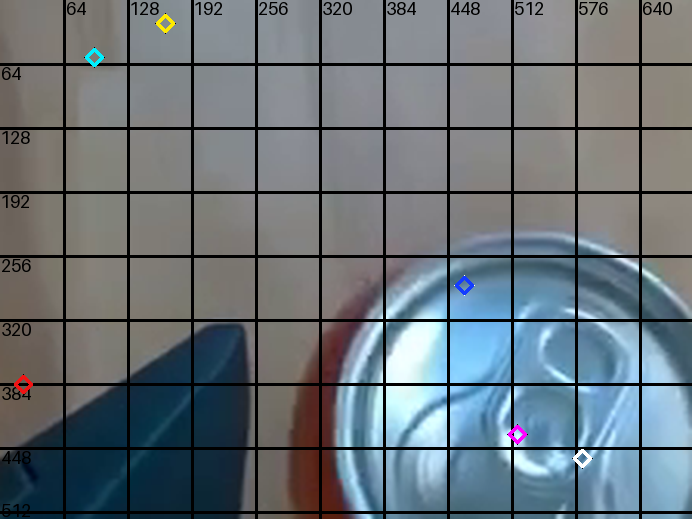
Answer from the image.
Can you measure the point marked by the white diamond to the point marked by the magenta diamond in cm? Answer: 0.9 cm.
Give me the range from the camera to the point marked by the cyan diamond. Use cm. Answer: 28.5 cm.
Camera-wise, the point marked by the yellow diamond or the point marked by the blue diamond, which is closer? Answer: The point marked by the blue diamond.
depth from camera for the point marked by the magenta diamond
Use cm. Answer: 12.9 cm.
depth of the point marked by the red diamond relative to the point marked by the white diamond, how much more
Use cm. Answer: 12.4 cm.
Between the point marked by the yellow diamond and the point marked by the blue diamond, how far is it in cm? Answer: 18.3 cm.
